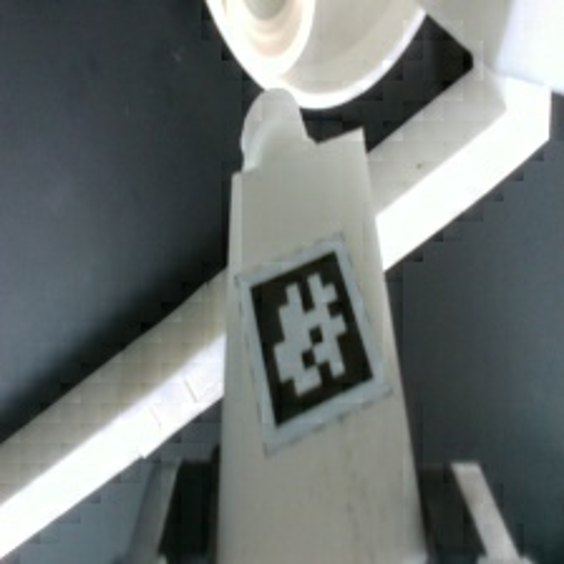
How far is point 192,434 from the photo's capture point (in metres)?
0.26

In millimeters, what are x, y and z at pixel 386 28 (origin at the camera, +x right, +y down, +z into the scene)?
(41, -57, 163)

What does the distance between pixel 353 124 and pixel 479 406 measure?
0.18 meters

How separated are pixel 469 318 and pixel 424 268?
47mm

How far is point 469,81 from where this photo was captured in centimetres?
19.5

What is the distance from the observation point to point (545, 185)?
0.23m

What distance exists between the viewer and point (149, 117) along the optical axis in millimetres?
185

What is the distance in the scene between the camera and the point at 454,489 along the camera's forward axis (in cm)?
7.6

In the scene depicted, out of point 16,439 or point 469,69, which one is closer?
point 469,69

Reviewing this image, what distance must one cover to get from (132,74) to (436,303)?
0.19 m

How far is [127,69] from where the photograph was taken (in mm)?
176

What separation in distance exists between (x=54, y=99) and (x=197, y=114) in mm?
61

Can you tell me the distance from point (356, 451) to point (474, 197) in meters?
0.15

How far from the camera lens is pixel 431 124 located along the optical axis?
19.5cm

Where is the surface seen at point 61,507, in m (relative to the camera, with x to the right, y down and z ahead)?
(-0.123, 0.071, 0.220)

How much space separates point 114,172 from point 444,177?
155 millimetres

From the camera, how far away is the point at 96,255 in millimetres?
205

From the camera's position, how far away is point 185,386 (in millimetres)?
203

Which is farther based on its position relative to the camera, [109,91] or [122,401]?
[122,401]

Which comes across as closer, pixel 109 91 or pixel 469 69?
pixel 109 91

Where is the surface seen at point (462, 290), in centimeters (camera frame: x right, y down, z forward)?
(11.2, 0.5, 25.5)

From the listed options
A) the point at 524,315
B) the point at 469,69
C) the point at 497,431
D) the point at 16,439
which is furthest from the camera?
the point at 497,431

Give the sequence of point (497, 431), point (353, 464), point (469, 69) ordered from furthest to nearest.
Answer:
point (497, 431)
point (469, 69)
point (353, 464)
